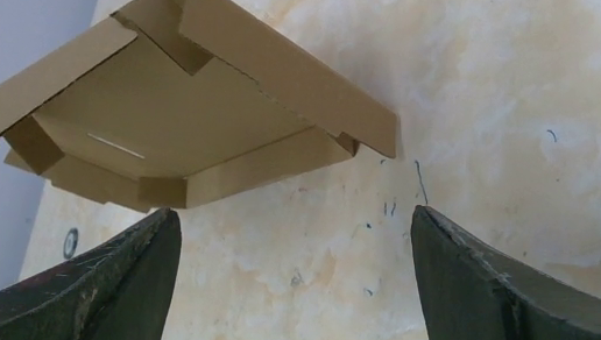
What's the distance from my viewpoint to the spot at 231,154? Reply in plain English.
The spot at 231,154 appears at a camera distance of 37.5 cm.
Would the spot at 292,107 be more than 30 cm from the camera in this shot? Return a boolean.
false
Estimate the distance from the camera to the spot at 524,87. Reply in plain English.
From where the picture was taken, the spot at 524,87 is about 21.8 cm away.
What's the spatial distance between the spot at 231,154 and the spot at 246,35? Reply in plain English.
The vector from the spot at 231,154 to the spot at 246,35 has a length of 17.7 cm.
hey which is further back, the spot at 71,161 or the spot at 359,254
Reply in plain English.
Between the spot at 71,161 and the spot at 359,254, the one lying at greater depth is the spot at 71,161.
